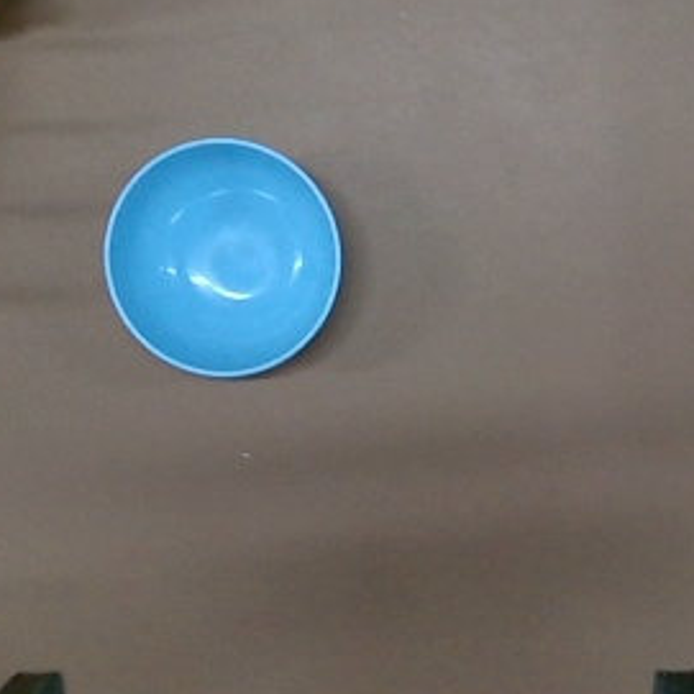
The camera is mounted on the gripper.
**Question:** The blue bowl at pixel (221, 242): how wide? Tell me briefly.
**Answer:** Probably around 13.6 cm.

